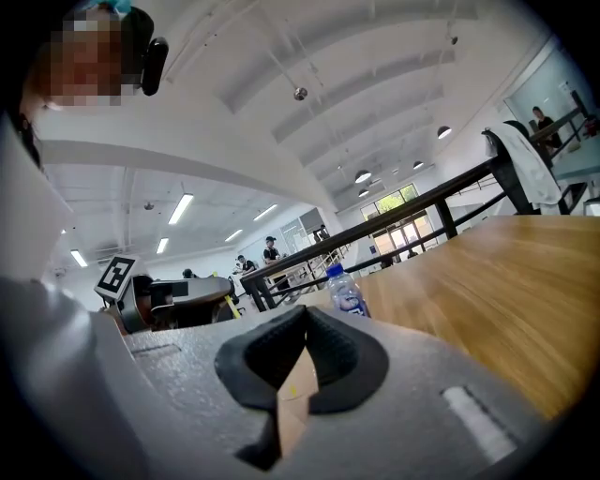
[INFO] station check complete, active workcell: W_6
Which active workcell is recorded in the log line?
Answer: Workcell W_6
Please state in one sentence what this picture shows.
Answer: The picture shows a wide-angle view past a black gripper towards a wooden surface, a bottle, a black railing and several people in a large white room.
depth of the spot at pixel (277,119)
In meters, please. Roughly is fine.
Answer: 2.7
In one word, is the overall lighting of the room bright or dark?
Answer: Bright
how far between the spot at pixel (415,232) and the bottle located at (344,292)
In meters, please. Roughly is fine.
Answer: 7.4
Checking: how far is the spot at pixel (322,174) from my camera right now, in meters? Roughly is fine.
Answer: 5.5
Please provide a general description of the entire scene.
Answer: The photograph shows a bright indoor space with white walls, a high white ceiling and several lights, viewed through a wide-angle lens. A black gripper is in the foreground beside a wooden surface, with a plastic bottle and a black railing beyond it. Several people are visible, including one at the upper left whose face has been pixelated.
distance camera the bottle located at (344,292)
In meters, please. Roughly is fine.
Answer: 0.3
